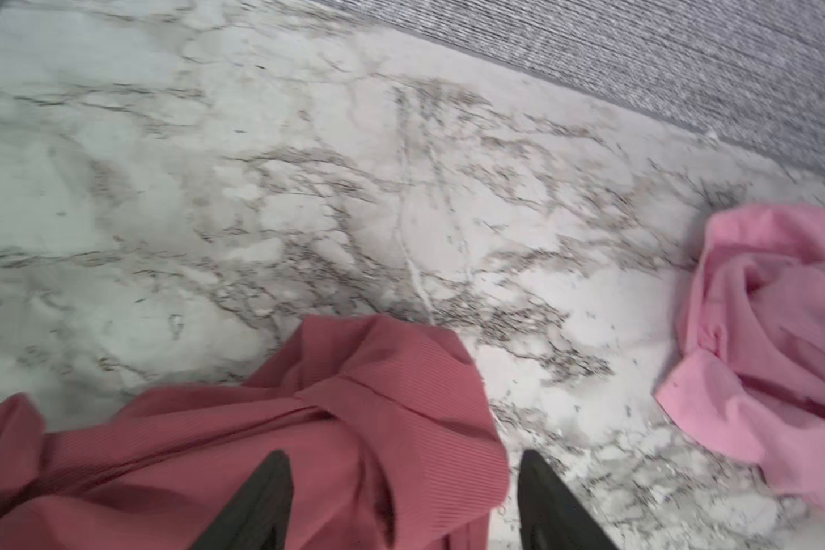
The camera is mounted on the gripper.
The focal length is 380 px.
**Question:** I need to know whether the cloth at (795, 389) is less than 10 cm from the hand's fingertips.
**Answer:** no

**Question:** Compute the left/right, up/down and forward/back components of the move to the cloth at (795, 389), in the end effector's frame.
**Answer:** right by 30.3 cm, down by 12.7 cm, forward by 15.1 cm

